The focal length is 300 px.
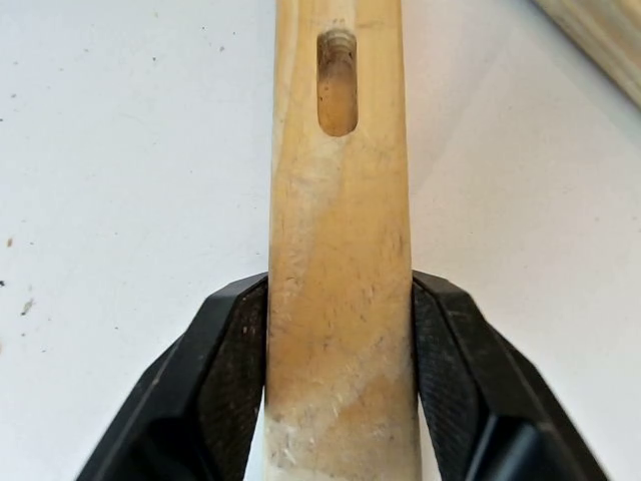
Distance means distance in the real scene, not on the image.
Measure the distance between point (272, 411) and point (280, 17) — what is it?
109 millimetres

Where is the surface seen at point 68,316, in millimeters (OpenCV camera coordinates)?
(-88, 19, 103)

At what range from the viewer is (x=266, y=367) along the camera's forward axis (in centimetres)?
7.8

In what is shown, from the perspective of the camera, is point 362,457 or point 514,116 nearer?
point 362,457

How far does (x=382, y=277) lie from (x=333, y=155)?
0.035 meters

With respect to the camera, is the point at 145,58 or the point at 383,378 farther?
the point at 145,58

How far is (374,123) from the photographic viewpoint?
0.276 feet

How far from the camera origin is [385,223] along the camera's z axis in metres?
0.080

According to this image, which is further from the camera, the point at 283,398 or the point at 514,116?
the point at 514,116

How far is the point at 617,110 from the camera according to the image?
0.389 ft

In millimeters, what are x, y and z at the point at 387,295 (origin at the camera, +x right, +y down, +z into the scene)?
(15, 9, 77)

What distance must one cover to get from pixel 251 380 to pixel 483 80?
12.8 centimetres

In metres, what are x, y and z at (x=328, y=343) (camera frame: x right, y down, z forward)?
(0.000, 0.021, 0.076)

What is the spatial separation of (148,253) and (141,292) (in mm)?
14

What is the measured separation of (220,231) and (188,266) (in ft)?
0.053

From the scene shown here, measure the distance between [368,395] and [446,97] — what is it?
0.104 m

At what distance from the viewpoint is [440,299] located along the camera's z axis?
0.224 ft

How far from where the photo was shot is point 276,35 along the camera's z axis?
3.47 inches

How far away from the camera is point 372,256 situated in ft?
0.258

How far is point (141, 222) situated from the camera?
0.351 feet

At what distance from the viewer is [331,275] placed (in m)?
0.078
